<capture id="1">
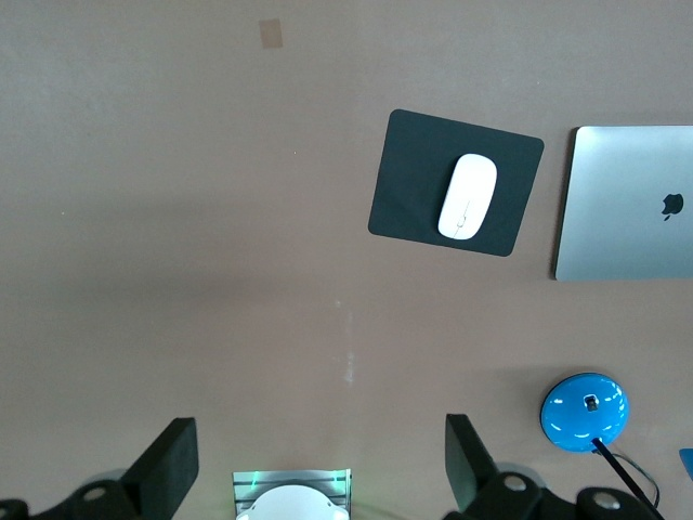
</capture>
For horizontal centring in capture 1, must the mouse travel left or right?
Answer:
left
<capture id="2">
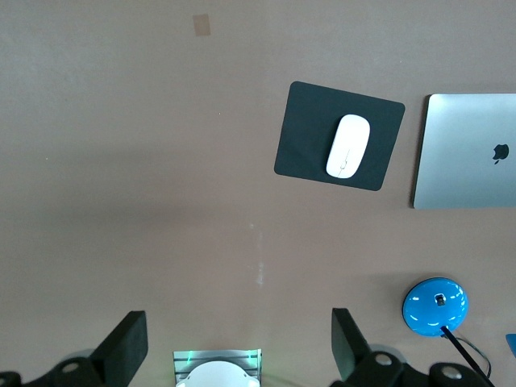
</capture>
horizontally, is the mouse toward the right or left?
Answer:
right
